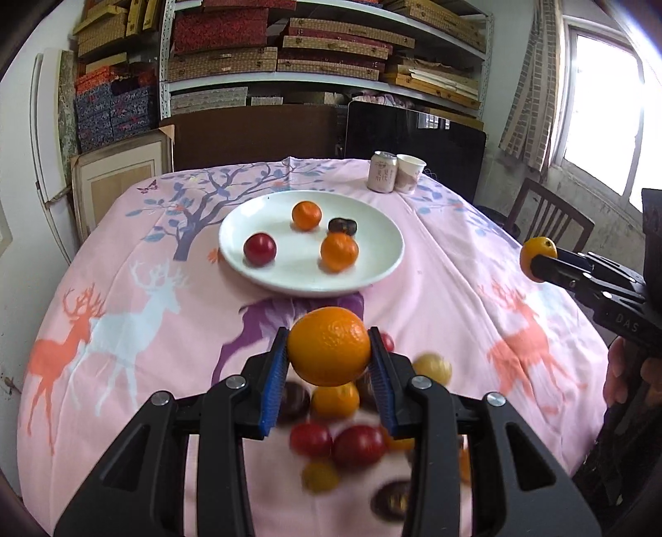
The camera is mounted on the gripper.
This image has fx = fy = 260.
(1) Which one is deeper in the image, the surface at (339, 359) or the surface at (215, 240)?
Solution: surface at (215, 240)
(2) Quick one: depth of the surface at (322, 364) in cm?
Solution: 9.8
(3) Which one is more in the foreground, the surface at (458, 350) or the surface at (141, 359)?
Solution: surface at (141, 359)
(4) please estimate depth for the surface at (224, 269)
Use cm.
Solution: 31.2
